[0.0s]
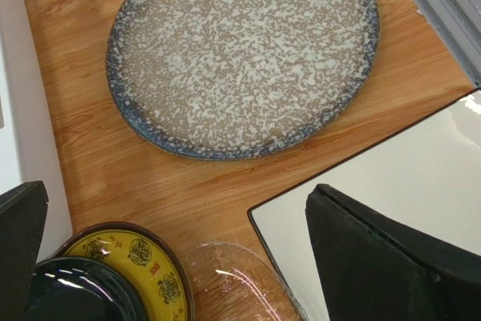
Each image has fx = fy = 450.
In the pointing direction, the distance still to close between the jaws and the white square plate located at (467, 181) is 12.1 centimetres.
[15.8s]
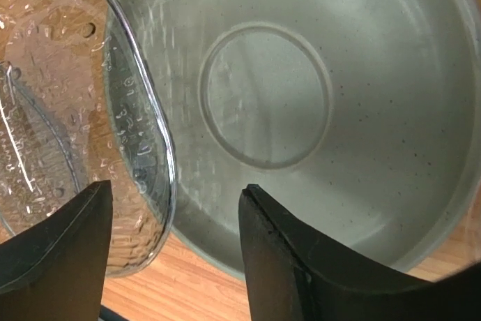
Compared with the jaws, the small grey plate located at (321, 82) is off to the right.
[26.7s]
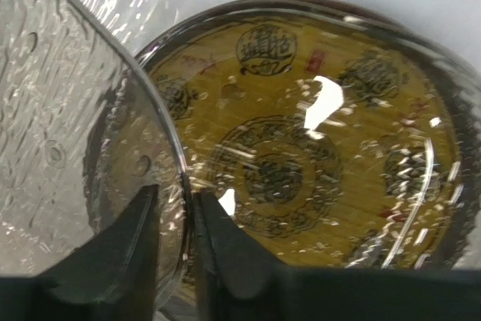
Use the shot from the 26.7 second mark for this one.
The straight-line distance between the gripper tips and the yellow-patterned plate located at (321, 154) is 5.8 centimetres.
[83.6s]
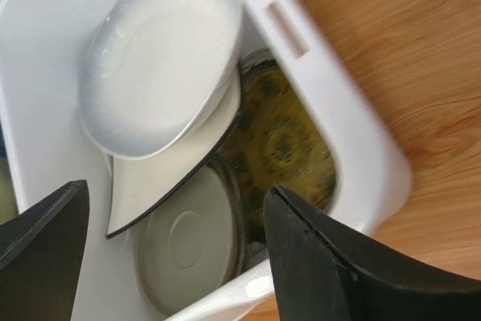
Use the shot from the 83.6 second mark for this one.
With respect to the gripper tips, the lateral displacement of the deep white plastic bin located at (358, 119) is 8.3 centimetres to the right.
